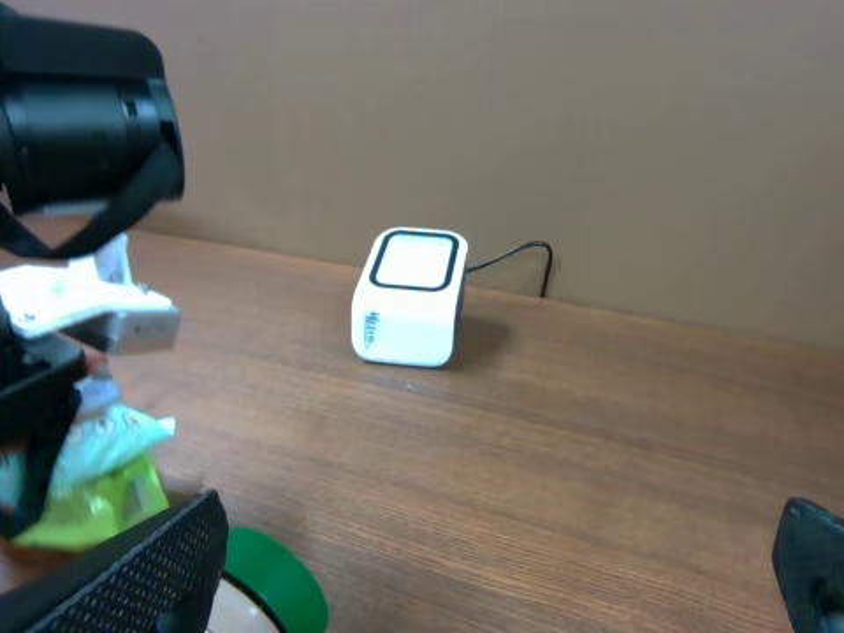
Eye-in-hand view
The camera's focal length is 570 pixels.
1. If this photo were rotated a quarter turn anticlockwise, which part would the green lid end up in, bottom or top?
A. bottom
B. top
A
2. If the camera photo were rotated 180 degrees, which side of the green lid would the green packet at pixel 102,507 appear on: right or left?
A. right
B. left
A
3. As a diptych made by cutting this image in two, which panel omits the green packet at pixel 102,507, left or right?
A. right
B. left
A
